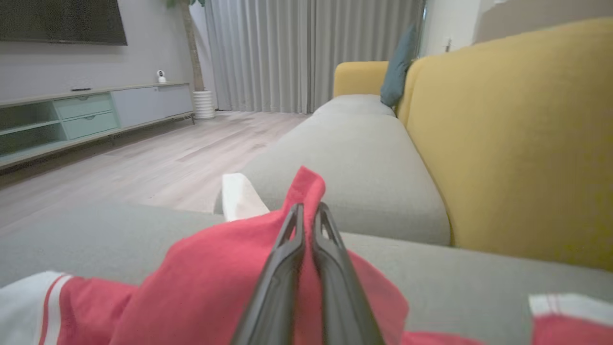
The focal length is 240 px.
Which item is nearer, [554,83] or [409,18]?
[554,83]

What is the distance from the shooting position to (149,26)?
2572mm

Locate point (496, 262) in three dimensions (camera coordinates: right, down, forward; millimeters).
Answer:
(250, 93, 304)

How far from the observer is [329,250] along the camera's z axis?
7.8 cm

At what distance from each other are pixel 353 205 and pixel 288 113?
3.303 meters

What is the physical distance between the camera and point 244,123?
2.995 metres

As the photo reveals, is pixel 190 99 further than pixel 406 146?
Yes

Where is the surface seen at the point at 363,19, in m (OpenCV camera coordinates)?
(0.726, -2.205, 2.965)

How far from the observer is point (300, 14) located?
121.64 inches

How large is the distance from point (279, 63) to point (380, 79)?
5.602 feet

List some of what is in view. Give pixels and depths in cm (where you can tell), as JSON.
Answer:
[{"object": "low cabinet", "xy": [72, 119], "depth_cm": 169.7}, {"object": "red cloth", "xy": [216, 273]}]

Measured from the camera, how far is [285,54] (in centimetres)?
335.5

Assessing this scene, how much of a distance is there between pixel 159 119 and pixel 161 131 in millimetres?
282

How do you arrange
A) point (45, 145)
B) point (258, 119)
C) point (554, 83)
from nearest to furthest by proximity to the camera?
point (554, 83)
point (45, 145)
point (258, 119)

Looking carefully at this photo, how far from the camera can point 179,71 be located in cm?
306.5

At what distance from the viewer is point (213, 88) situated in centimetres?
375.1

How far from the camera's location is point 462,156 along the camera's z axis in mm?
510

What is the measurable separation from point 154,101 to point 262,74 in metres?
1.718
